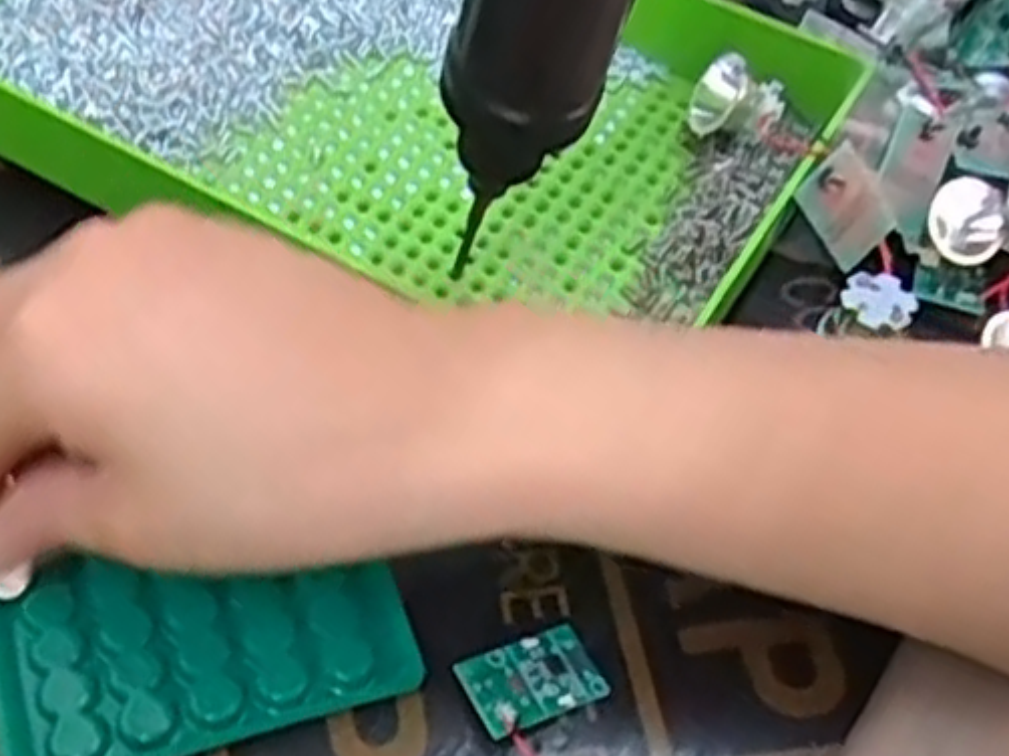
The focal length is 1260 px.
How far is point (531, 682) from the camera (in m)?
0.287
